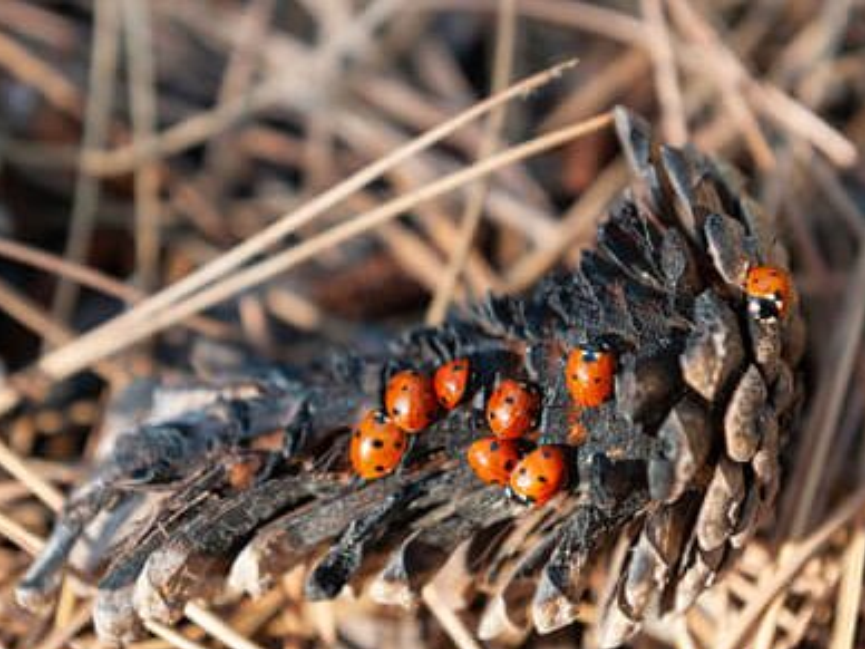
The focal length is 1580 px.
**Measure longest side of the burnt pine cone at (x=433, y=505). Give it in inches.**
3.3 in

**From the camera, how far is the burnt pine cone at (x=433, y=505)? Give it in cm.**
16.5 cm

